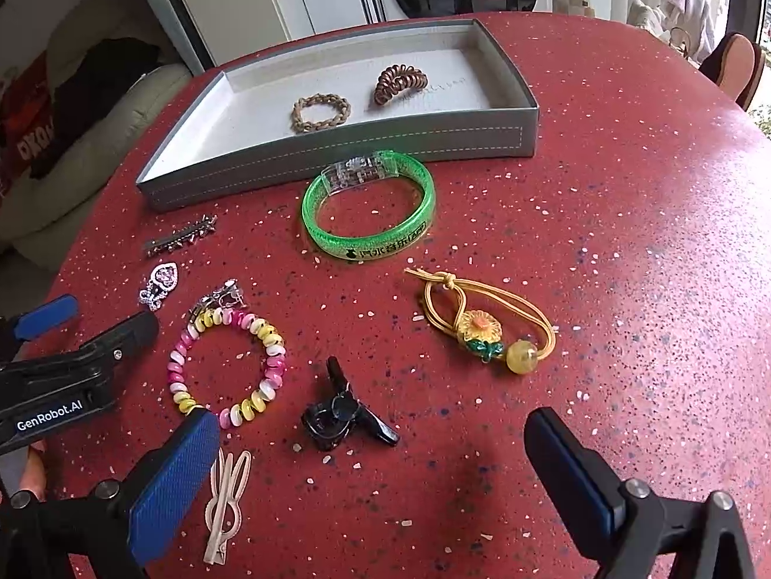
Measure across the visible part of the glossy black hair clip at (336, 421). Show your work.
Actual span: about 2.2 cm
Endpoints: (314, 440), (361, 402)
Span in pixels = sqrt((361 - 314)^2 + (440 - 402)^2) = 60 px
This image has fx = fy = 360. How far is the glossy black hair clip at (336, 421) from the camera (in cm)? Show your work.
Distance = focal length * actual span / span in pixels = 360 * 2.2 / 60 = 13.2 cm
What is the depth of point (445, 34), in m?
0.29
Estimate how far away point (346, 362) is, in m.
0.16
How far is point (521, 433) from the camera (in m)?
0.13
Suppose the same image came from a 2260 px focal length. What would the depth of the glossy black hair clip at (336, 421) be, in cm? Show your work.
Distance = focal length * actual span / span in pixels = 2260 * 2.2 / 60 = 82.9 cm
